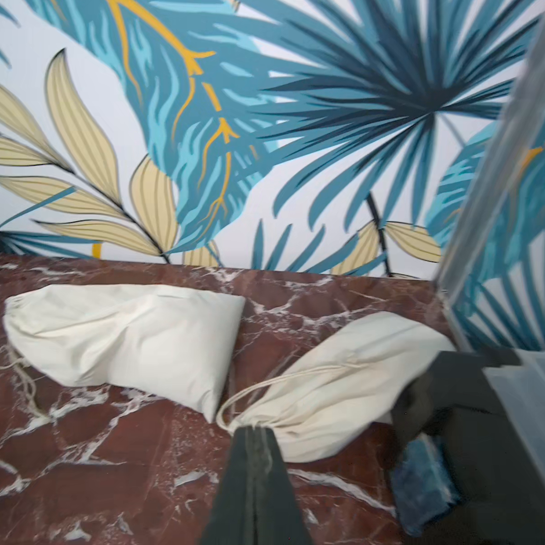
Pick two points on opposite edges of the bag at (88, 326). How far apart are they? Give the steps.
Actual size ≈ 27.7 cm
Opposite edges: (5, 307), (230, 360)
Size in pixels = sqrt((230 - 5)^2 + (360 - 307)^2) = 231 px
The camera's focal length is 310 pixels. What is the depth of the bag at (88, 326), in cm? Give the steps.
Depth = focal length * actual size / size in pixels = 310 * 27.7 / 231 = 37.2 cm
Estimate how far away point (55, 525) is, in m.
0.310
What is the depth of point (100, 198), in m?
0.559
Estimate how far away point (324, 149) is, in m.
0.478
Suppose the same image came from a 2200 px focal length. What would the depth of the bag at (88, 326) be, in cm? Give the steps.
Depth = focal length * actual size / size in pixels = 2200 * 27.7 / 231 = 263.8 cm
